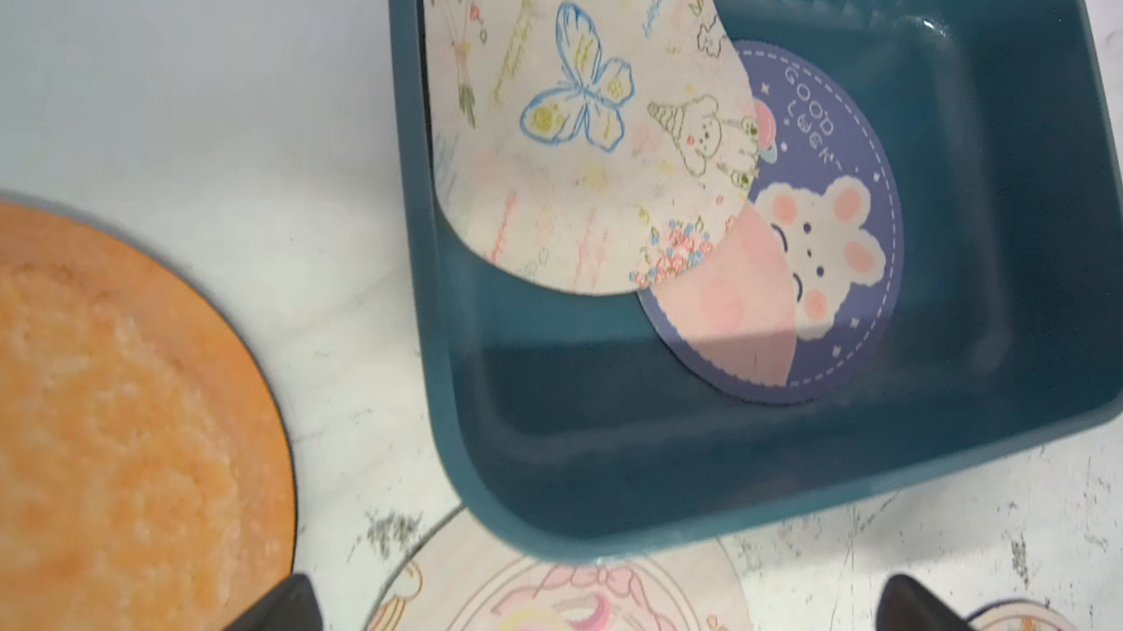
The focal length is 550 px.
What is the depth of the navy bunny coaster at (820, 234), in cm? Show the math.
Actual size: about 17.5 cm
Edges: (731, 395), (845, 93)
Size in pixels = sqrt((845 - 731)^2 + (395 - 93)^2) = 323 px
Distance = focal length * actual size / size in pixels = 550 * 17.5 / 323 = 29.8 cm
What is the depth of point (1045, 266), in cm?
31.1
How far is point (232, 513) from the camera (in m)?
0.20
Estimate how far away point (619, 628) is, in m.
0.24
